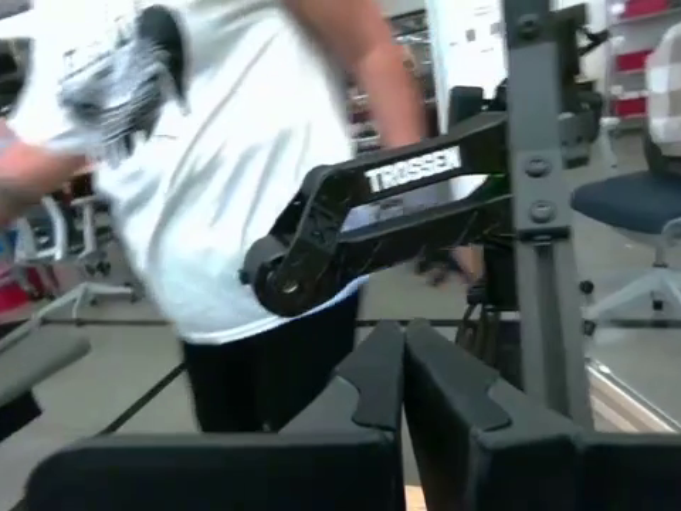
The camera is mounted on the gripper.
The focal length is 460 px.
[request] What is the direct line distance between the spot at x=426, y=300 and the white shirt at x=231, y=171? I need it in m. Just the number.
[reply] 1.69
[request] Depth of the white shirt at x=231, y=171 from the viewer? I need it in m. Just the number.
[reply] 0.52
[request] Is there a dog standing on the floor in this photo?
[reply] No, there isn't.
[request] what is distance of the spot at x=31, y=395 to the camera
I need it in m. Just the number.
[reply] 0.56
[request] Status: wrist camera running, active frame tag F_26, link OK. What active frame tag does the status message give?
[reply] The active frame tag is F_26.
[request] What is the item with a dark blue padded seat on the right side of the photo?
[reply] An office chair
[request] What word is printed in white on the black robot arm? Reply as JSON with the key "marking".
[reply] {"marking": "TROSSEN"}
